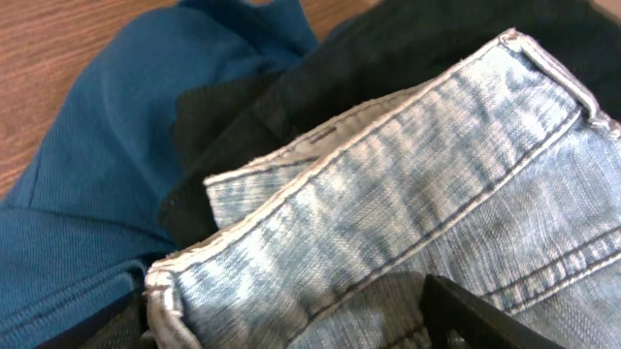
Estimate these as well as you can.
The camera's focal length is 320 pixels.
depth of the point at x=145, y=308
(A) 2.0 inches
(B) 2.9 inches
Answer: (B) 2.9 inches
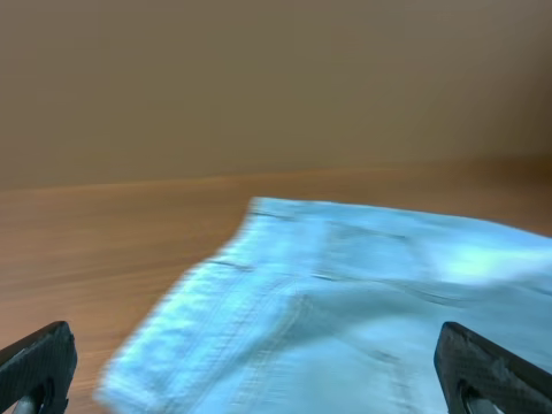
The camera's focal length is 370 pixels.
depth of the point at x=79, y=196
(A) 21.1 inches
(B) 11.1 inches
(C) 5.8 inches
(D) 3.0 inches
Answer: (A) 21.1 inches
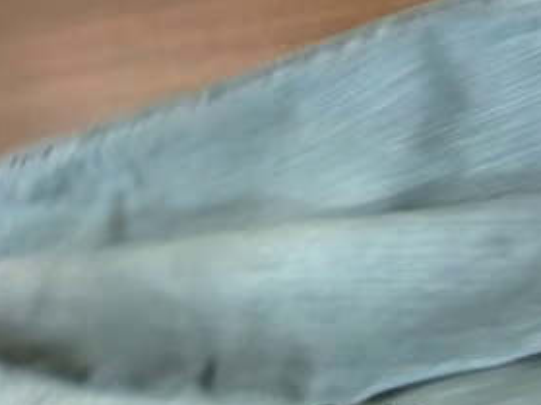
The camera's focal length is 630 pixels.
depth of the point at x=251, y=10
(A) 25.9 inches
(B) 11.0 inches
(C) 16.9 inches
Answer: (B) 11.0 inches
